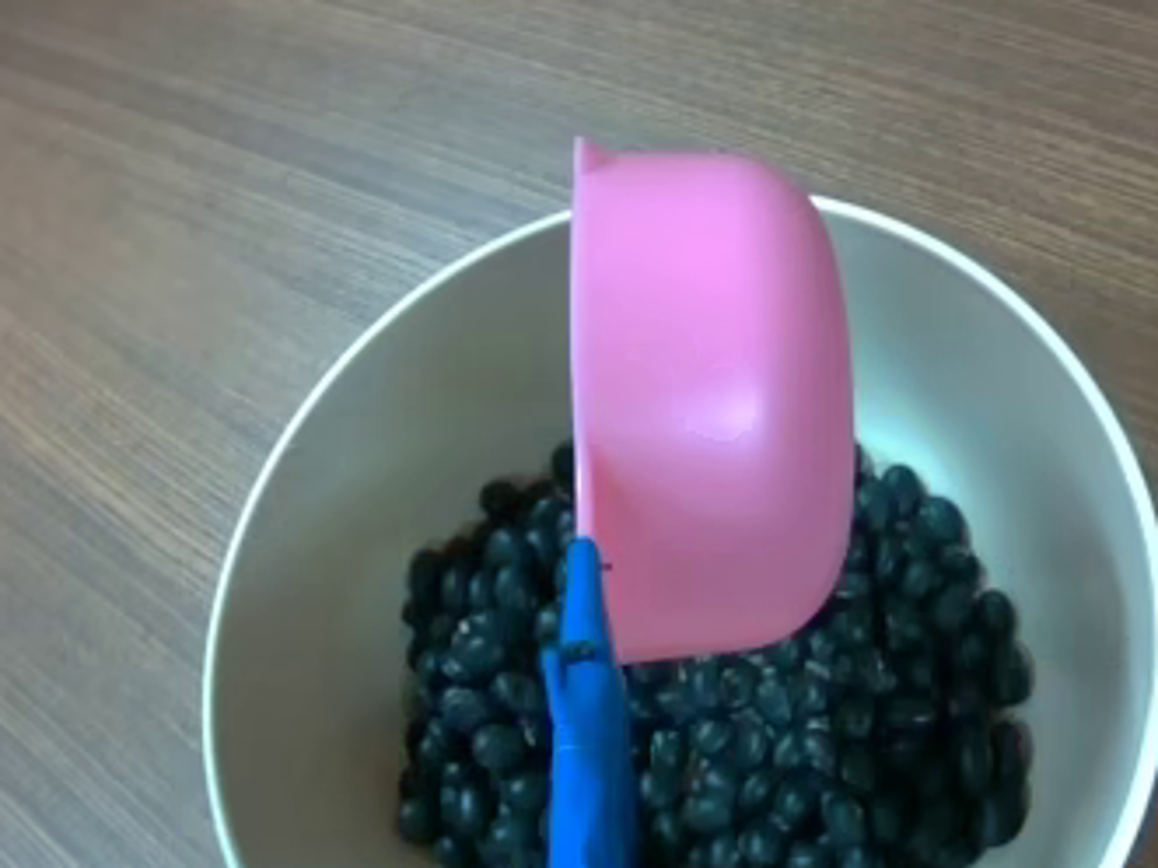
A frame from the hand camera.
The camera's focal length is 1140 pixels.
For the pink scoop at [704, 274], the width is 3.5 centimeters.
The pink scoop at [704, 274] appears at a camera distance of 14.1 centimeters.
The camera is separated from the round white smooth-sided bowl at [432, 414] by 24.7 centimeters.
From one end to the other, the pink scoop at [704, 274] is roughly 6.6 centimeters.
